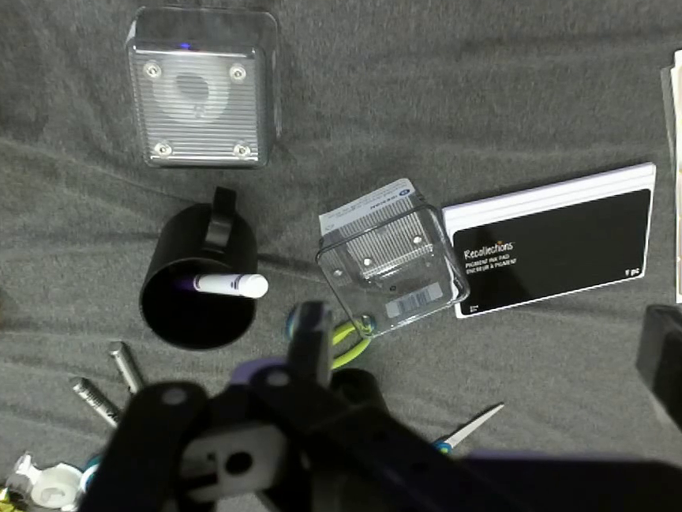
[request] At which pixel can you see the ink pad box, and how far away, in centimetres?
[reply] (550, 247), 53.6 cm
